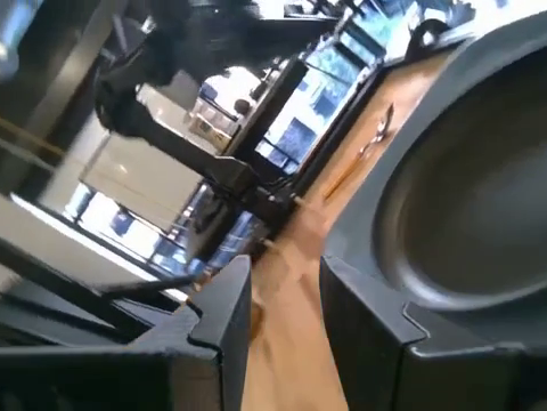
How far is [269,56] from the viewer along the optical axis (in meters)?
0.386

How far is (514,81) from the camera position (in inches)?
13.95

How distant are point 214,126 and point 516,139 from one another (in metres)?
1.083

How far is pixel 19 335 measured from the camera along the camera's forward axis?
96.18 inches

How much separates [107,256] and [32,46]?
2050 mm

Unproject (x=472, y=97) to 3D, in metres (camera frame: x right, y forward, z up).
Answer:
(0.204, 0.389, 0.111)

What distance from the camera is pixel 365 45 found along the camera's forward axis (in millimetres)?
2825

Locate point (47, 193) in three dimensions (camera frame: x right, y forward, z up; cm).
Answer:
(-222.1, 348.1, 11.8)

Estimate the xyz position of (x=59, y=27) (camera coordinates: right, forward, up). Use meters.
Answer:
(-1.917, 3.179, 1.589)

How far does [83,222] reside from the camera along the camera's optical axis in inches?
141.39

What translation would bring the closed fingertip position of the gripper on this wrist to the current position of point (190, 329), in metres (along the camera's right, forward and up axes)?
(-0.019, -0.047, -0.002)

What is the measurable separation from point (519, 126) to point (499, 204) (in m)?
0.084

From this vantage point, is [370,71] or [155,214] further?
[155,214]

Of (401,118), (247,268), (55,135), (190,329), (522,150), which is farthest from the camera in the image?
(55,135)

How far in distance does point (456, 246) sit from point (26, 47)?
13.117 feet

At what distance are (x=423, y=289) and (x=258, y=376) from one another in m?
0.287

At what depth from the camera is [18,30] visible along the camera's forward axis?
311.6 centimetres

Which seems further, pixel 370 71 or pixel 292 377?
pixel 370 71

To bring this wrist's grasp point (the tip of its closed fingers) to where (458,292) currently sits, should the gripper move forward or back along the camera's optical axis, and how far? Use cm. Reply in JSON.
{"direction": "forward", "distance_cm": 17.1}

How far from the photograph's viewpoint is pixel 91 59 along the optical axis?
327.0cm

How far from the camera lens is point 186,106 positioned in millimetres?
1420

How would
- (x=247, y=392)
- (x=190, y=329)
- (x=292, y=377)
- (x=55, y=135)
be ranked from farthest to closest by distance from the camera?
(x=55, y=135), (x=247, y=392), (x=292, y=377), (x=190, y=329)

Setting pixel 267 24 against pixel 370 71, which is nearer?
pixel 267 24

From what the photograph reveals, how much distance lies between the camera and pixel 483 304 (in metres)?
0.249

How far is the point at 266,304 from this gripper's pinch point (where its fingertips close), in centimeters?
52.9

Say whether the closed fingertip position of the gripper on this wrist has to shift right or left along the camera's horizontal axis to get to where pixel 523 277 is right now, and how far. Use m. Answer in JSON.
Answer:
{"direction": "right", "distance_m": 0.159}

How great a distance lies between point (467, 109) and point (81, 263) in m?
3.748
